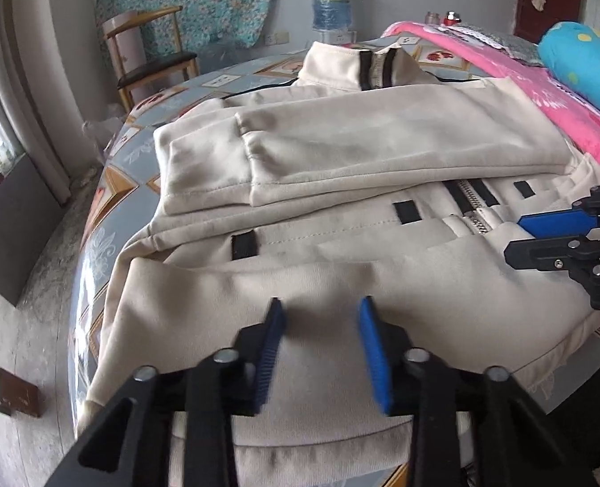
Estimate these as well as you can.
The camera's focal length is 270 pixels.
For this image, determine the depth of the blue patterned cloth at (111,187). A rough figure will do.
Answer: 24 centimeters
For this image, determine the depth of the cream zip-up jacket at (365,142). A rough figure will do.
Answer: 22 centimeters
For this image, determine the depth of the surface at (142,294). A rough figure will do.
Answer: 13 centimeters
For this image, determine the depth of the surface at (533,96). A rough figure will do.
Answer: 31 centimeters
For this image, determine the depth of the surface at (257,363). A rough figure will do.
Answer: 8 centimeters
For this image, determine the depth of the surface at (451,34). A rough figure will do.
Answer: 58 centimeters
